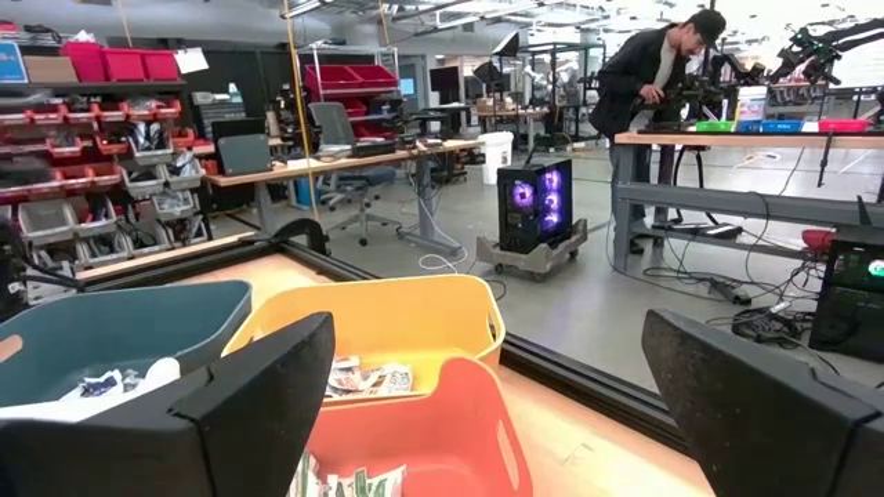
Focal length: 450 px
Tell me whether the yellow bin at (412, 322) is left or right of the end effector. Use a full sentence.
In this image, the yellow bin at (412, 322) sits on the gripper's left.
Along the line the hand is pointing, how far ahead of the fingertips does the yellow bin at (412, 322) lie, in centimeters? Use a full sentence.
The gripper's remaining advance to be level with the yellow bin at (412, 322) is 29.5 centimeters.
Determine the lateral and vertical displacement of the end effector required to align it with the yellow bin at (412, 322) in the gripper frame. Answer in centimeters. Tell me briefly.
Go 4.1 centimeters left and 16.7 centimeters down.
